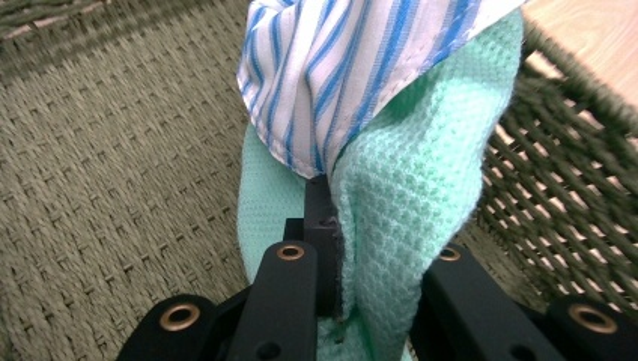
<question>what's the real distance point (152,80) to point (202,146)</question>
<answer>2.5 in</answer>
<question>Estimate how far from the lens point (384,151) is.</question>
<answer>3.0 in</answer>
<question>Along the viewing direction, how far away is point (151,66)?</question>
<answer>9.2 in</answer>
<question>How far away does point (363,163) sit from the point where this was shot?</question>
<answer>3.1 in</answer>
<question>Depth estimate for point (152,80), please.</question>
<answer>9.0 in</answer>
